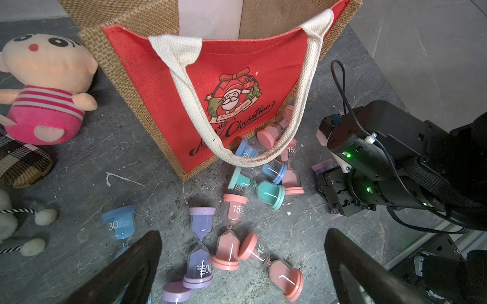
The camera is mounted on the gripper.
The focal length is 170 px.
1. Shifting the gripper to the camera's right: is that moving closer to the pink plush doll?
No
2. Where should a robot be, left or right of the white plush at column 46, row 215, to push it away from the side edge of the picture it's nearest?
Left
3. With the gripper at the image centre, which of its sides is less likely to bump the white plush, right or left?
Right
